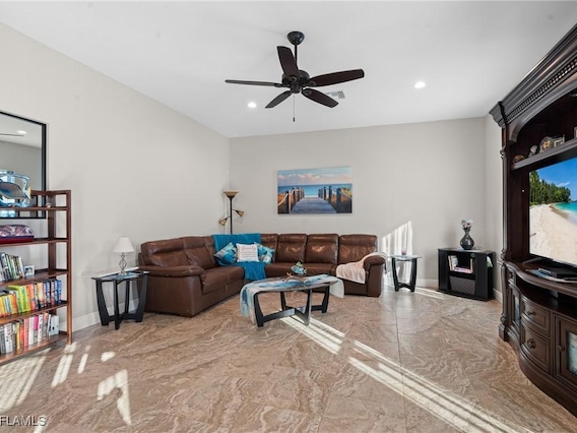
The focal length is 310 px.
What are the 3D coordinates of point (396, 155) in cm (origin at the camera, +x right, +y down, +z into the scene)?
(200, -113, 553)

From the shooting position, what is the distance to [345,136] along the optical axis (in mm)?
5837

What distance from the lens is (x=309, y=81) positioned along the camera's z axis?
294cm

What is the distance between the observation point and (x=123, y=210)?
4056 millimetres

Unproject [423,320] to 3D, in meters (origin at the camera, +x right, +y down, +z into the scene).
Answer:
(1.60, 1.23, 3.55)

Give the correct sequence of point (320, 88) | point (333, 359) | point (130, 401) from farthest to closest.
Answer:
point (320, 88) > point (333, 359) > point (130, 401)

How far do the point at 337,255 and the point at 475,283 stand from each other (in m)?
2.19

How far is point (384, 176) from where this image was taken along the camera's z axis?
5597 mm

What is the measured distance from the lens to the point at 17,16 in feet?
8.97

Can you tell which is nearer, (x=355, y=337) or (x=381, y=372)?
(x=381, y=372)

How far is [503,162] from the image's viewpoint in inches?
118

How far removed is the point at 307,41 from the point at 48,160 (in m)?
2.85

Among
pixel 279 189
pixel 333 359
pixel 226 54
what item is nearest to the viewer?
pixel 333 359

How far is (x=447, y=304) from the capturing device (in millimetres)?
4203

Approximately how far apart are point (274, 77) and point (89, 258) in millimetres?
3040

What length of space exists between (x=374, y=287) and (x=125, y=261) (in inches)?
136

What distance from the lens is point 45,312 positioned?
2.88 m

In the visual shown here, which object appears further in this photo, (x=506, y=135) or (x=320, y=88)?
(x=320, y=88)

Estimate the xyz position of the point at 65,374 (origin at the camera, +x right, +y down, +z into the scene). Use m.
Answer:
(-1.74, 1.24, 2.46)

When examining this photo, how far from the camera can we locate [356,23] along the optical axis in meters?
2.66

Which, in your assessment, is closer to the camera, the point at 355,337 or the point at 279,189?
the point at 355,337

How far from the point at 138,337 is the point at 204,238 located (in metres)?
2.31

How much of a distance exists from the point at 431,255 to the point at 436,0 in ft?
13.3
